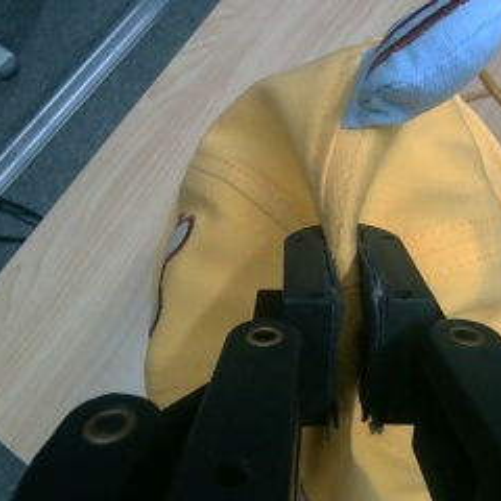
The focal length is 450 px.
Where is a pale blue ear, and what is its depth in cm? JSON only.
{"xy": [435, 49], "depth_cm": 9.5}
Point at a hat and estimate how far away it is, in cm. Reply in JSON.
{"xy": [330, 151], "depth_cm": 11.4}
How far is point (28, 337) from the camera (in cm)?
39.1
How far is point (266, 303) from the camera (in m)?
0.092
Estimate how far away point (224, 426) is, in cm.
5.5
